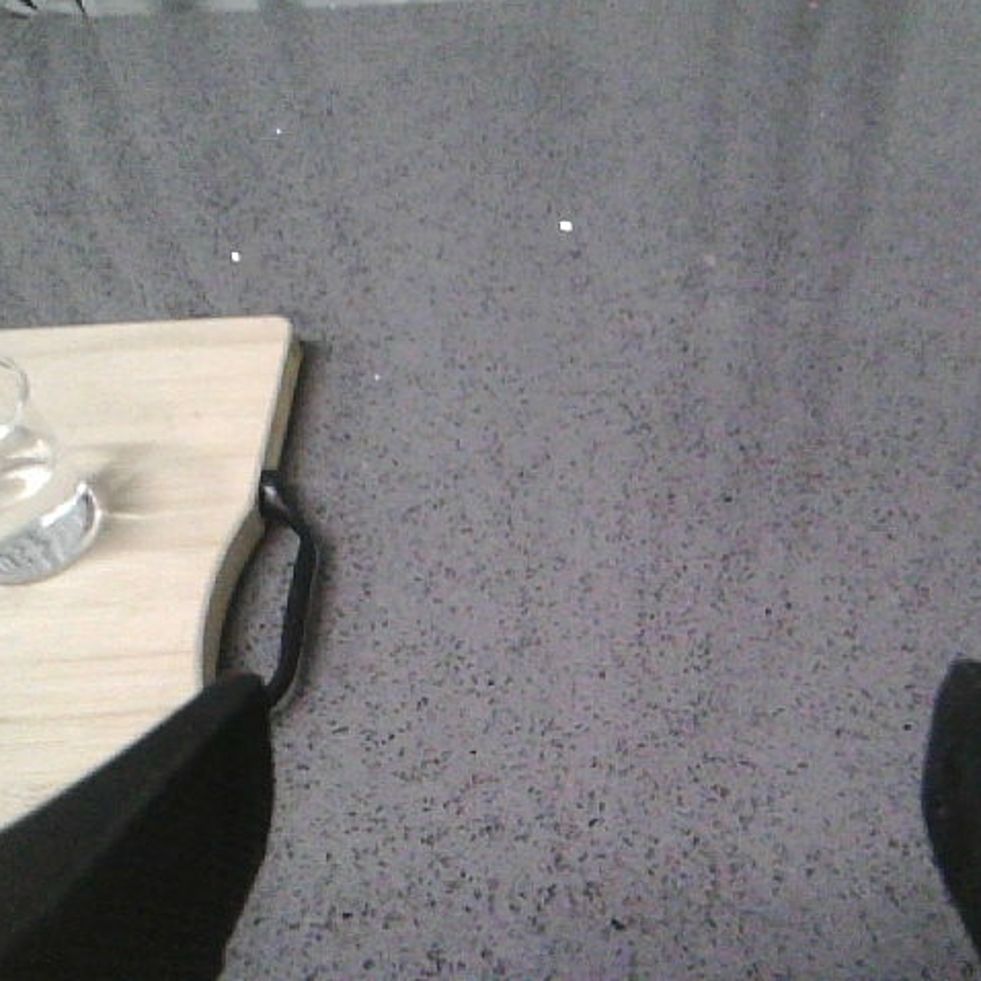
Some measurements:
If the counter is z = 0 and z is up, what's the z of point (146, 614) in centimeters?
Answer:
Measured up from the counter, point (146, 614) is at 1.8 centimetres.
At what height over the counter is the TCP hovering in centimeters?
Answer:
To bring its tips level with the counter, the hand must descend 17.5 centimetres.
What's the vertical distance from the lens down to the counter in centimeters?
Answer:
The camera is 28.4 centimetres above the counter.
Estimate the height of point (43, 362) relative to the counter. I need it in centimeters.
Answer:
Relative to the counter, the height of point (43, 362) is 1.8 centimetres.
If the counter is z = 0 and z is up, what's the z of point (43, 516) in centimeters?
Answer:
Point (43, 516) is 4.1 centimetres above the counter.
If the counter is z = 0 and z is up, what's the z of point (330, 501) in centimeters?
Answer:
Point (330, 501) is 0.0 centimetres above the counter.
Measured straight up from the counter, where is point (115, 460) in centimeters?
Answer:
Measured up from the counter, point (115, 460) is at 1.8 centimetres.
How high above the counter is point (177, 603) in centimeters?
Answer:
Measured up from the counter, point (177, 603) is at 1.8 centimetres.
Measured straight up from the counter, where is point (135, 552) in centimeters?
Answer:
Measured up from the counter, point (135, 552) is at 1.8 centimetres.
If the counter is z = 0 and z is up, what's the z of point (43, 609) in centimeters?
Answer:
Measured up from the counter, point (43, 609) is at 1.7 centimetres.
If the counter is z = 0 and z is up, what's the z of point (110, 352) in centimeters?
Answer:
Measured up from the counter, point (110, 352) is at 1.8 centimetres.
